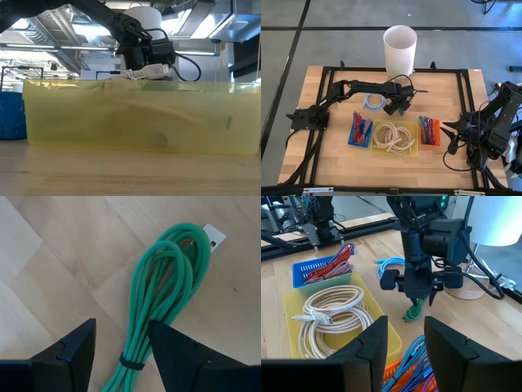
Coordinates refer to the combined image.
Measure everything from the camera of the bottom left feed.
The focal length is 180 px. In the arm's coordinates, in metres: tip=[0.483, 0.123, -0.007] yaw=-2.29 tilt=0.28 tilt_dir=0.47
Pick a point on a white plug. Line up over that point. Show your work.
White plug: at (214, 238)
Spot straight below the gripper: (122, 326)
Gap right in the picture ~ 0.042 m
Gap up in the picture ~ 0.052 m
Picture right, in the arm's axes = (cos(yaw), sin(yaw)) = (cos(-2.29), sin(-2.29)) = (-0.659, -0.752)
Picture up, in the arm's axes = (-sin(yaw), cos(yaw)) = (0.752, -0.659)
Move = gap right * picture right + gap up * picture up = 0.042 * (-0.659, -0.752) + 0.052 * (0.752, -0.659) = (0.011, -0.066) m
Goal = tip + move = (0.483, 0.123) + (0.011, -0.066) = (0.494, 0.057) m
Distance to move = sqrt(0.011**2 + (-0.066)**2) = 0.067 m
Lined up before moving (within 0.02 m)? 0.067 >= 0.02, so no
